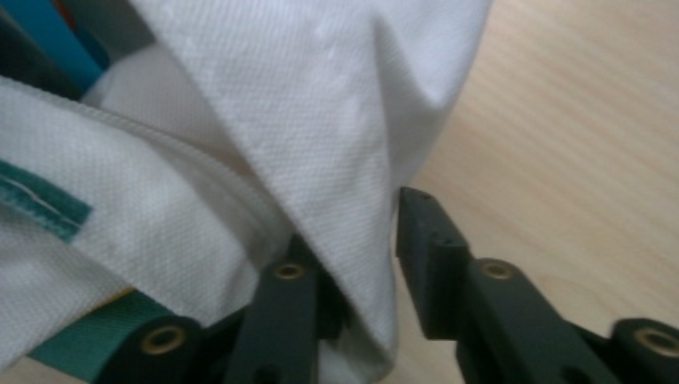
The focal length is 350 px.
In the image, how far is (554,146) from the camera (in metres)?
0.151

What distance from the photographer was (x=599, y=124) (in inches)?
6.20

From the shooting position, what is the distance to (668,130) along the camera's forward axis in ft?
0.521

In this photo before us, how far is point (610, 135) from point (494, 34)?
0.072 m

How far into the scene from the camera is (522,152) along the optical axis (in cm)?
14.9

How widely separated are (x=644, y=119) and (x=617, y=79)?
23mm

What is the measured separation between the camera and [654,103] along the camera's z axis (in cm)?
16.4

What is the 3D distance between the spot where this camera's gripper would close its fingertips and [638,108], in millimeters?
148

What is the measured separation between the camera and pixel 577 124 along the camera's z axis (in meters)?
0.157

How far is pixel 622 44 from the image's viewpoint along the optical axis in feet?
0.580

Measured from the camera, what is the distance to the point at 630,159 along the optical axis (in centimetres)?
15.1

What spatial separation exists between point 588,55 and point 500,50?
0.152 ft

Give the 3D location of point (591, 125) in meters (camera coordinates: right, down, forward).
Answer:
(0.115, -0.030, 0.157)

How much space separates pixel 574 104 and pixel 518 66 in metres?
0.031

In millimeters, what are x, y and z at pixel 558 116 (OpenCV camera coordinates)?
(100, -34, 157)

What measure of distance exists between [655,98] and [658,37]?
4.1 centimetres

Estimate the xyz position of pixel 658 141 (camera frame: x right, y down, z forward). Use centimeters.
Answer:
(14.5, -2.3, 15.6)

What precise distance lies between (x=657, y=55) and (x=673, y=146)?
54 millimetres

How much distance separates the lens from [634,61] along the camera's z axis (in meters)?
0.173
